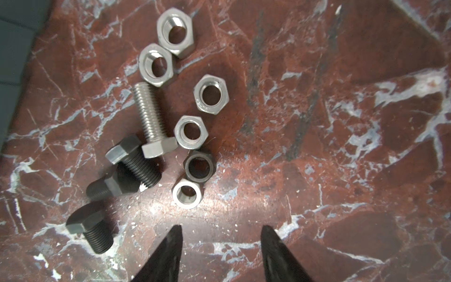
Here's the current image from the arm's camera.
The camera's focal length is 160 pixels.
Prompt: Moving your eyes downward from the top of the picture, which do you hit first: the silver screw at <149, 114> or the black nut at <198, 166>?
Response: the silver screw

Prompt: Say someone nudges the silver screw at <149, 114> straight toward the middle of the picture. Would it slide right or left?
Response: right

